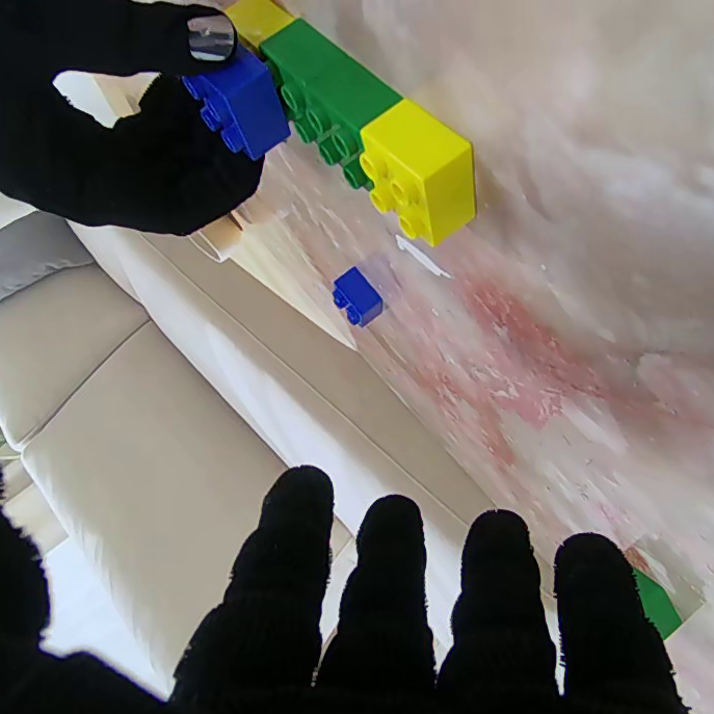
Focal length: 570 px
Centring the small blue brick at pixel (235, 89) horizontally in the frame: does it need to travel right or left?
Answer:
right
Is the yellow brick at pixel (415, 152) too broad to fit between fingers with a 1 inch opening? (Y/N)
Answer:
Y.
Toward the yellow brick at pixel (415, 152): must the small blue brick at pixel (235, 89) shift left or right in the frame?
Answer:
right
